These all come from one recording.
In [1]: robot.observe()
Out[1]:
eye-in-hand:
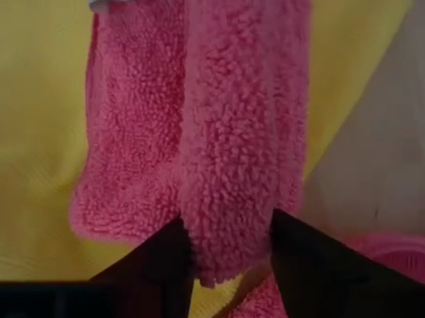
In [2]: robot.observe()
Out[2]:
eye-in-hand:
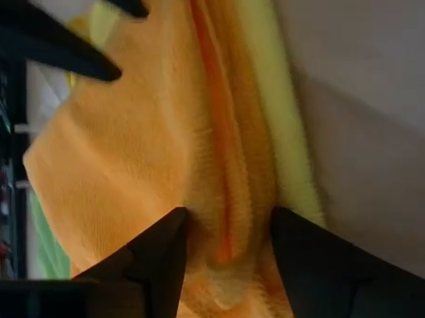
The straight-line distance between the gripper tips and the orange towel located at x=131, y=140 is 8 cm.
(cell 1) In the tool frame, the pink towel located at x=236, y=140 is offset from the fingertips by 0 cm to the left, 3 cm up and 1 cm back.
